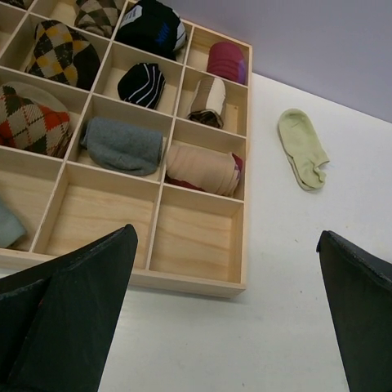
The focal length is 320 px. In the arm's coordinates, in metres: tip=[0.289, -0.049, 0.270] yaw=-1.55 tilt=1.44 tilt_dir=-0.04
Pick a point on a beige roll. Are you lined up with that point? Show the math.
Beige roll: pixel (202, 168)
Where the gripper would land if it went straight down: (146, 325)
Offset right in the picture: about 0.032 m
Offset up in the picture: about 0.180 m
Picture right, in the arm's axes = (cos(yaw), sin(yaw)) = (cos(-1.55), sin(-1.55)) = (0.021, -1.000)
Picture up, in the arm's axes = (-sin(yaw), cos(yaw)) = (1.000, 0.021)
Move = offset right * picture right + offset up * picture up = 0.032 * (0.021, -1.000) + 0.180 * (1.000, 0.021) = (0.181, -0.028) m
Goal = tip + move = (0.289, -0.049) + (0.181, -0.028) = (0.470, -0.077) m
Distance to move = sqrt(0.181^2 + (-0.028)^2) = 0.183 m
Lined up (within 0.02 m)? 0.183 >= 0.02, so no
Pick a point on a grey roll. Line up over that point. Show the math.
Grey roll: pixel (125, 144)
Where the gripper would land if it went straight down: (146, 325)
Offset right in the picture: about -0.066 m
Offset up in the picture: about 0.205 m
Picture right, in the arm's axes = (cos(yaw), sin(yaw)) = (cos(-1.55), sin(-1.55)) = (0.021, -1.000)
Picture up, in the arm's axes = (-sin(yaw), cos(yaw)) = (1.000, 0.021)
Move = offset right * picture right + offset up * picture up = -0.066 * (0.021, -1.000) + 0.205 * (1.000, 0.021) = (0.204, 0.070) m
Goal = tip + move = (0.289, -0.049) + (0.204, 0.070) = (0.493, 0.021) m
Distance to move = sqrt(0.204^2 + 0.070^2) = 0.216 m
Lined up before the move (within 0.02 m)? 0.216 >= 0.02, so no
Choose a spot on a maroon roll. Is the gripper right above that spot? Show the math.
Maroon roll: pixel (226, 61)
Where the gripper would land if it went straight down: (146, 325)
Offset right in the picture: about 0.055 m
Offset up in the picture: about 0.404 m
Picture right, in the arm's axes = (cos(yaw), sin(yaw)) = (cos(-1.55), sin(-1.55)) = (0.021, -1.000)
Picture up, in the arm's axes = (-sin(yaw), cos(yaw)) = (1.000, 0.021)
Move = offset right * picture right + offset up * picture up = 0.055 * (0.021, -1.000) + 0.404 * (1.000, 0.021) = (0.405, -0.047) m
Goal = tip + move = (0.289, -0.049) + (0.405, -0.047) = (0.694, -0.096) m
Distance to move = sqrt(0.405^2 + (-0.047)^2) = 0.408 m
Lined up (within 0.02 m)? 0.408 >= 0.02, so no
